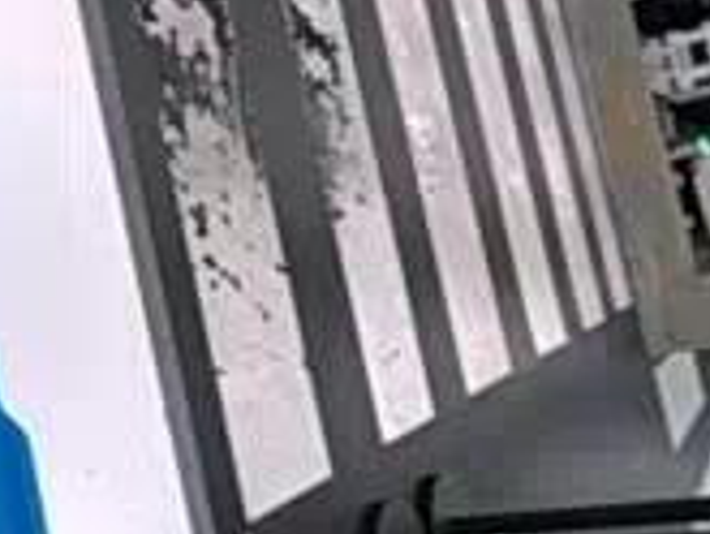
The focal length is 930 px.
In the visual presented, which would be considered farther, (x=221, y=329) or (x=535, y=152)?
(x=535, y=152)

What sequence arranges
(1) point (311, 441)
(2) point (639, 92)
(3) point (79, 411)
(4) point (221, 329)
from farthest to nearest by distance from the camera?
1. (2) point (639, 92)
2. (1) point (311, 441)
3. (4) point (221, 329)
4. (3) point (79, 411)

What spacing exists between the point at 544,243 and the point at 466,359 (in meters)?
1.488

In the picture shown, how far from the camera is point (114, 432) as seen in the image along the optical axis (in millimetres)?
432

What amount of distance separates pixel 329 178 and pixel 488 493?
127.1 centimetres

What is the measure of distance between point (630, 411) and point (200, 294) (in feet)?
13.727

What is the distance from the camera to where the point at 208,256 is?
1968 millimetres

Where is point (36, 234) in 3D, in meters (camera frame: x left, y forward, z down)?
(0.147, 0.414, -0.015)

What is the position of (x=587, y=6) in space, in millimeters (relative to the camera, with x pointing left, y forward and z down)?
(-1513, 6862, -1766)

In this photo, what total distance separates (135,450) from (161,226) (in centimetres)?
143.0

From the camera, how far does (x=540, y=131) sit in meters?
5.106

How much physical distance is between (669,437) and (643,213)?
1.515m

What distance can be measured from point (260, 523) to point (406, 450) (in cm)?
84.5

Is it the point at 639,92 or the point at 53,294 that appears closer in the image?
the point at 53,294

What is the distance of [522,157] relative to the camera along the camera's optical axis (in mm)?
4668

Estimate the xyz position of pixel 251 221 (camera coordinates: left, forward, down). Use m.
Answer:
(0.245, 2.179, -0.105)

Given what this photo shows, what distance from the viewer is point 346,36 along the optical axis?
2.977 metres

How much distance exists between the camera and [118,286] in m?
0.460

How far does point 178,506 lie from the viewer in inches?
18.24

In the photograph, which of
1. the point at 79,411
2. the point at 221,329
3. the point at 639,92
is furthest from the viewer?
the point at 639,92

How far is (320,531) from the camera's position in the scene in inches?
85.17

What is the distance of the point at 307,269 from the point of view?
2391 millimetres

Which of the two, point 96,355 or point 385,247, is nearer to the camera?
point 96,355
